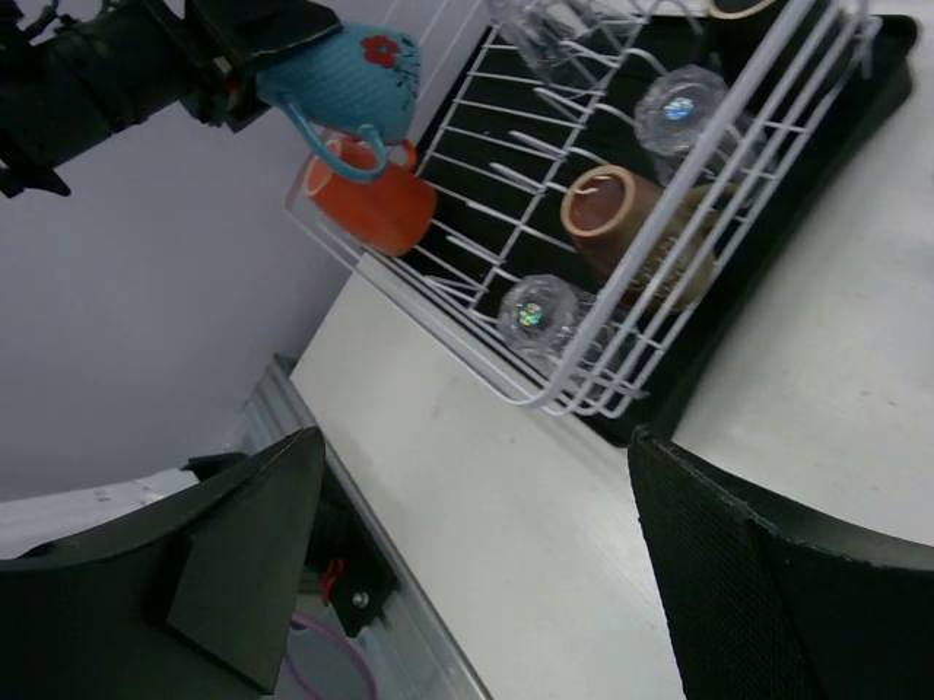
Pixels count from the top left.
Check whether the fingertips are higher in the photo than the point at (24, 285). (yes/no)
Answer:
No.
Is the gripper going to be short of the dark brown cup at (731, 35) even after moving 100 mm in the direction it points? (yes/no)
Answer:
yes
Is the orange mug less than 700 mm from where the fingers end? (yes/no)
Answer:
yes
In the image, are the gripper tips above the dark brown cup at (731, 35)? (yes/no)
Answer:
No.
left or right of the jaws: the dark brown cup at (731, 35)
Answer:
For the dark brown cup at (731, 35), it's right.
